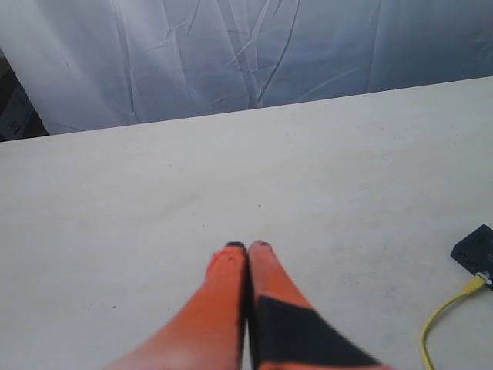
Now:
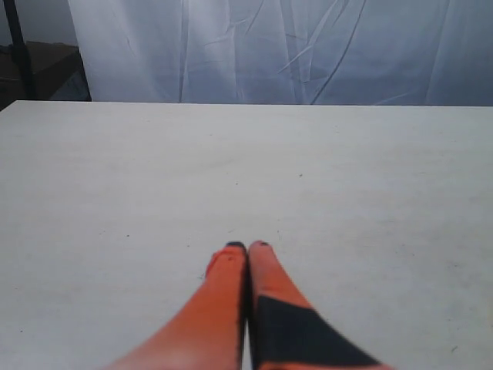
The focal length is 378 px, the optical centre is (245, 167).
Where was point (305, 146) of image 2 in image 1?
[260, 166]
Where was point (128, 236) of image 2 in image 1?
[114, 306]
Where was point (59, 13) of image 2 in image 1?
out of view
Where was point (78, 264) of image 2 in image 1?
[77, 346]
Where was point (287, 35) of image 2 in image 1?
[229, 31]
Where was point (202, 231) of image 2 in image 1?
[180, 289]
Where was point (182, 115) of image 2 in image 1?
[139, 141]
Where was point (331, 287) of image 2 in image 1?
hidden
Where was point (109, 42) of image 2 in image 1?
[46, 64]
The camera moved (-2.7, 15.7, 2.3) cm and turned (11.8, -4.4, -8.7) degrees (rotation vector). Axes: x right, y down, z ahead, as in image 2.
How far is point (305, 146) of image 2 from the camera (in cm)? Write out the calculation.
Match in image 1: (260, 166)
Lens distortion: small
Corrected for the turn = (260, 166) rotated by (-11.8, 4.4, 8.7) degrees = (284, 250)
Disparity in y = 250 - 146 = 104 px
Pixels from centre = 250 - 167 = 83 px
Depth = (focal length * move down - pixels from centre * move ahead) / disparity = (378 * 15.7 - 83 * 2.3) / 104 = (5934.6 - 190.9) / 104 = 5743.7 / 104 = 55.2 cm
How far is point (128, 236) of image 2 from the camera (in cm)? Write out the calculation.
Match in image 1: (114, 306)
Lens distortion: small
Corrected for the turn = (114, 306) rotated by (-11.8, 4.4, 8.7) degrees = (108, 376)
Disparity in y = 376 - 236 = 140 px
Pixels from centre = 376 - 167 = 209 px
Depth = (focal length * move down - pixels from centre * move ahead) / disparity = (378 * 15.7 - 209 * 2.3) / 140 = (5934.6 - 480.7) / 140 = 5453.9 / 140 = 39.0 cm
